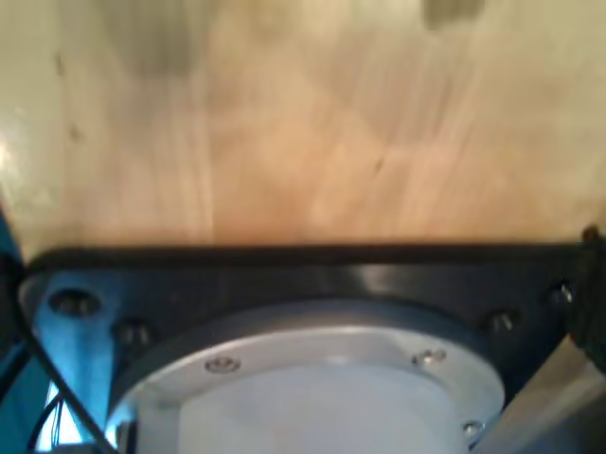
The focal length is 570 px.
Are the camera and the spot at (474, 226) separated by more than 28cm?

No.

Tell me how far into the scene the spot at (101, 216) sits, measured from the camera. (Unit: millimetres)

Its depth is about 122mm.

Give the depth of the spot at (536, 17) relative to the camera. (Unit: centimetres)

The spot at (536, 17) sits about 9.7cm away.

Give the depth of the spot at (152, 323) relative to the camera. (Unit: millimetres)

The camera is 141mm from the spot at (152, 323).

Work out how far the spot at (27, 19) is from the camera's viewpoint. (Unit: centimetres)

Its depth is about 8.8cm.

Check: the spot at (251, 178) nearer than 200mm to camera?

Yes.

